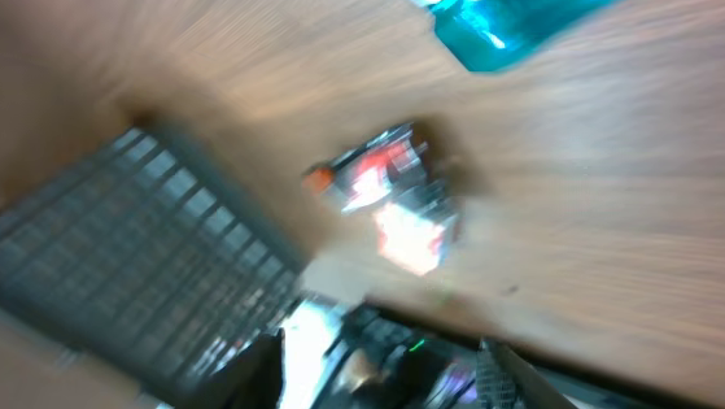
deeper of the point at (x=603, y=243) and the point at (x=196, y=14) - The point at (x=196, y=14)
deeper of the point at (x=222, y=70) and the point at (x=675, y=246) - The point at (x=222, y=70)
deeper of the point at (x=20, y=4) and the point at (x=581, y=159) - The point at (x=20, y=4)
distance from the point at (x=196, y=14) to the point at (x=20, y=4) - 406 mm
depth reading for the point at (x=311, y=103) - 347 mm
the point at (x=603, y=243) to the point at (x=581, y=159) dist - 76 mm
